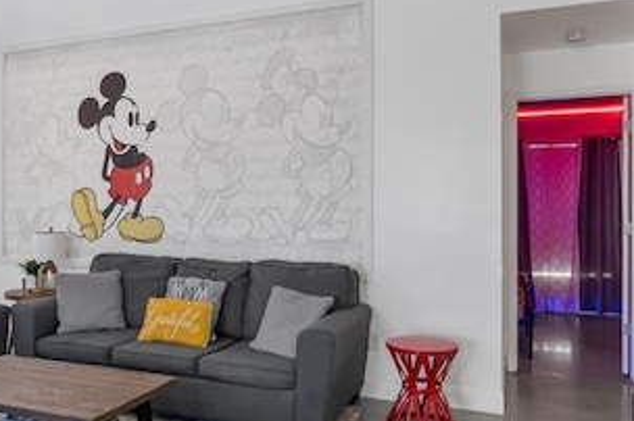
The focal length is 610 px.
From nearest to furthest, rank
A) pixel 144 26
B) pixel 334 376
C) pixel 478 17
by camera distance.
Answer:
pixel 334 376, pixel 478 17, pixel 144 26

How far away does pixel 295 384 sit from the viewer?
3.16m

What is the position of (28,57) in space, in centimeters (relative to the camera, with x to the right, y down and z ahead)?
(-243, -128, 488)

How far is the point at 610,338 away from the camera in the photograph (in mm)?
5856

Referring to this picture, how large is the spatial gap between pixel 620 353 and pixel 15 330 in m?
4.71

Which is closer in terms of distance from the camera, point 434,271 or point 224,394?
point 224,394

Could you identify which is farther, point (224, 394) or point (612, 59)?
point (612, 59)

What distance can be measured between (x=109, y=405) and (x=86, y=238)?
256 centimetres

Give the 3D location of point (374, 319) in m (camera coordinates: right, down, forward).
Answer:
(0.35, 0.70, 3.98)

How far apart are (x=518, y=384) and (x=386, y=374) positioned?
1.02m

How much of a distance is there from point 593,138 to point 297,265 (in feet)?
14.8

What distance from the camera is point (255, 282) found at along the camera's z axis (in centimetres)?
390

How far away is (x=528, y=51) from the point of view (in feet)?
14.9

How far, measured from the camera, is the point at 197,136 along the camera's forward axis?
4364 millimetres

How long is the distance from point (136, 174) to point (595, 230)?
503 cm

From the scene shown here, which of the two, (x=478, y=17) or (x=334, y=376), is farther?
(x=478, y=17)

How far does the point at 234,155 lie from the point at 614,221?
15.2ft

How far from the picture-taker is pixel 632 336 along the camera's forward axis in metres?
4.51

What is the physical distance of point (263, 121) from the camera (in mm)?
4201

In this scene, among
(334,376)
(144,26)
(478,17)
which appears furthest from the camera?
(144,26)

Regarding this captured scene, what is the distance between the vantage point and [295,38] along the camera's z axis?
4125mm

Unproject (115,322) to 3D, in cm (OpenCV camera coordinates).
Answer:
(-134, 73, 392)

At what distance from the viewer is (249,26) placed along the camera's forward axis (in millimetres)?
4228
